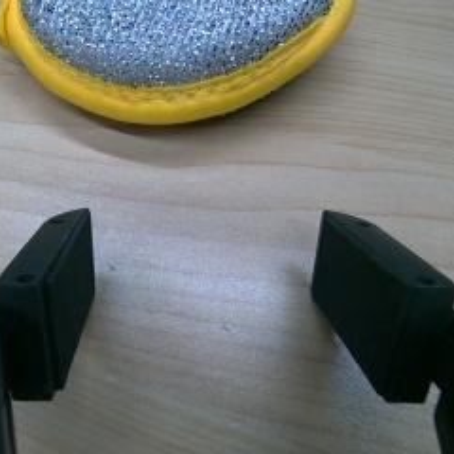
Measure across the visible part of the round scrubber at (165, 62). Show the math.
Actual span ≈ 8.9 cm
Endpoints: (23, 62), (313, 62)
Apparent span = 313 - 23 = 290 px
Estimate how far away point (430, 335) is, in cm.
6.8
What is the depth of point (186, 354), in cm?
10.1
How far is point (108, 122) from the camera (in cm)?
13.5
